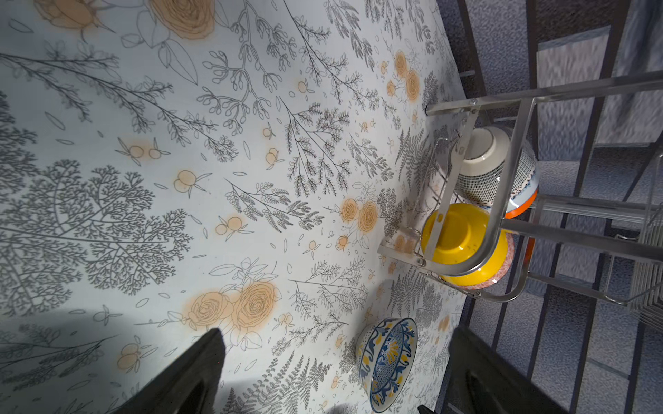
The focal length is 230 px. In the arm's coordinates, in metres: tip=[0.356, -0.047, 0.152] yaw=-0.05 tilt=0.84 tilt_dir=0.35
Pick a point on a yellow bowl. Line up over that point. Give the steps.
Yellow bowl: at (463, 229)
Where the gripper would land: (216, 252)
Gap right in the picture ~ 0.257 m
Gap up in the picture ~ -0.013 m, after correcting for the viewing angle (in raw pixels, the point is above the landing spot)
Picture right, in the arm's axes = (cos(yaw), sin(yaw)) = (cos(-0.05), sin(-0.05)) = (0.999, -0.050)
Picture up, in the arm's axes = (-sin(yaw), cos(yaw)) = (0.050, 0.999)
Move = gap right * picture right + gap up * picture up = 0.257 * (0.999, -0.050) + (-0.013) * (0.050, 0.999) = (0.256, -0.026) m
New position = tip + move = (0.356, -0.047) + (0.256, -0.026) = (0.612, -0.073) m
Distance to move = sqrt(0.256**2 + (-0.026)**2) = 0.257 m
Lined up to begin with (within 0.02 m)? 0.257 >= 0.02, so no
